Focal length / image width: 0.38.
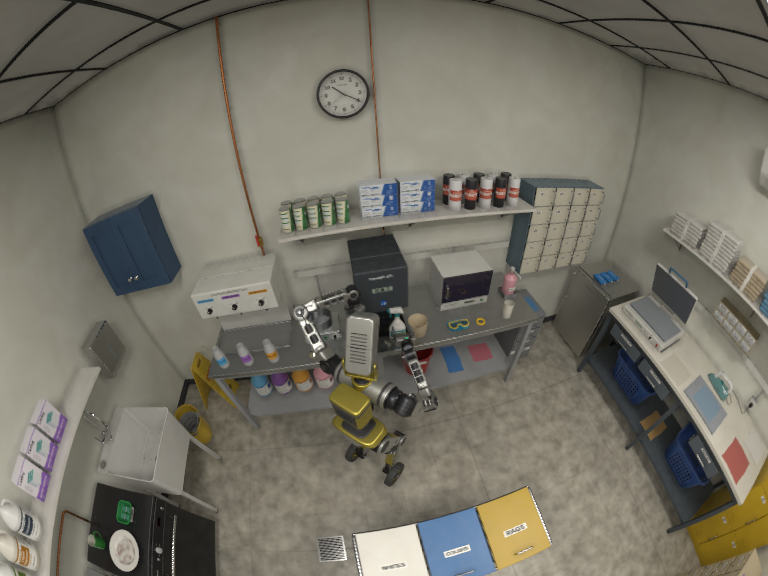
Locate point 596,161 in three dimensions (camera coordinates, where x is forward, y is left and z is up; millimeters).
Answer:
(1903, -1858, 1106)

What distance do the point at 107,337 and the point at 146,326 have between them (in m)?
0.66

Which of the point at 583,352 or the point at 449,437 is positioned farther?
the point at 583,352

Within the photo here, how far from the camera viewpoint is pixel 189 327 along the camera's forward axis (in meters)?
2.16

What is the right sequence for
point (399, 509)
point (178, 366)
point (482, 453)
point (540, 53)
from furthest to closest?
point (178, 366) → point (482, 453) → point (399, 509) → point (540, 53)

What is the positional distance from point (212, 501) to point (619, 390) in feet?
12.32

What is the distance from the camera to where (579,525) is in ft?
4.36

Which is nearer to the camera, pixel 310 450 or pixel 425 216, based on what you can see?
pixel 425 216

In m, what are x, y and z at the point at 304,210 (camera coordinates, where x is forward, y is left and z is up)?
(1.601, 0.459, 0.448)

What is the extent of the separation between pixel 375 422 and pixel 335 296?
2.306 feet

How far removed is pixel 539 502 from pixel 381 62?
3176mm

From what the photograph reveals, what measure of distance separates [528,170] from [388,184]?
1136 mm

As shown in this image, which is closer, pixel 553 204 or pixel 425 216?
pixel 425 216

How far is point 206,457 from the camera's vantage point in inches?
77.78

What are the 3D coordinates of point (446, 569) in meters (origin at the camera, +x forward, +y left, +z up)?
(0.896, -0.296, -1.332)

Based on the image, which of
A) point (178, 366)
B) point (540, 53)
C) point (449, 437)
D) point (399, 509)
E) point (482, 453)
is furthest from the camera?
point (178, 366)

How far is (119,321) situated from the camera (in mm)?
1695

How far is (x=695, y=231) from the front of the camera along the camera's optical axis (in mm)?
1253

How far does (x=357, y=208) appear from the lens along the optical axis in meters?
1.86

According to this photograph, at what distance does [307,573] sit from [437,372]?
199.1cm

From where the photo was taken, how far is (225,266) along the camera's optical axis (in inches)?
72.13

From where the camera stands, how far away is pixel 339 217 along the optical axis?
5.453ft

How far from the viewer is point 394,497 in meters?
1.78
